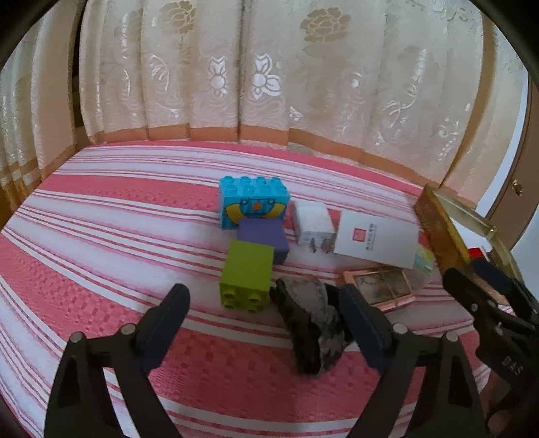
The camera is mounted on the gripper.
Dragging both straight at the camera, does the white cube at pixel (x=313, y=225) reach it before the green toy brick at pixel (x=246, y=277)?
no

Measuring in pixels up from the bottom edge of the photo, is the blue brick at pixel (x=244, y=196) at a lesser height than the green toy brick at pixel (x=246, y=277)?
no

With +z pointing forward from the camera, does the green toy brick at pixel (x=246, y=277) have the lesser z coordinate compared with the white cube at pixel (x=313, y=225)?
yes

